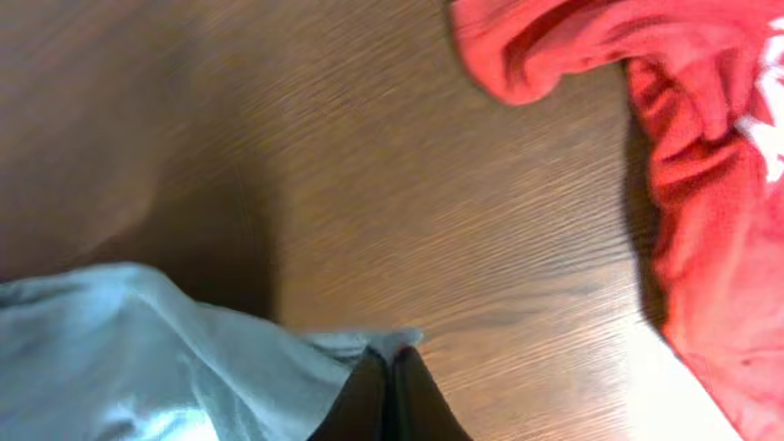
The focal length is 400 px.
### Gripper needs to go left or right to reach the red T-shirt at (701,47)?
right

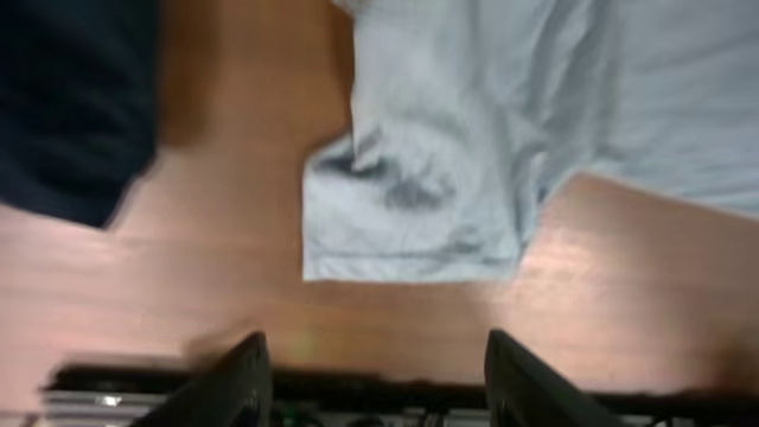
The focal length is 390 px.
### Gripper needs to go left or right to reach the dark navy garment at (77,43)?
left

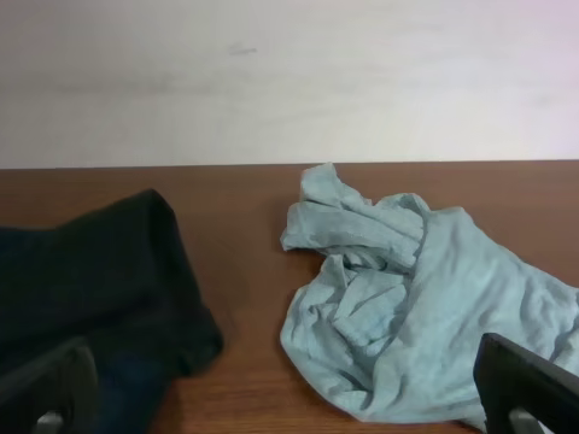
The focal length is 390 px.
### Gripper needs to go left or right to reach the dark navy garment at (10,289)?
left

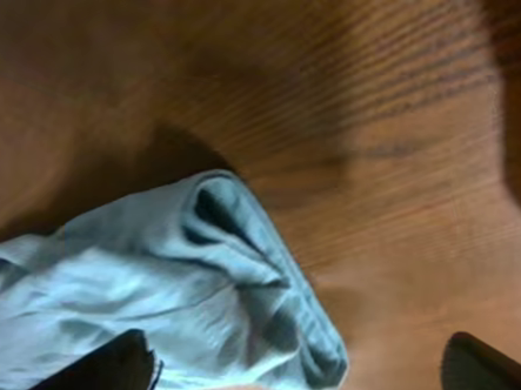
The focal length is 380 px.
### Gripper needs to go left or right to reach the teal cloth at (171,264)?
left

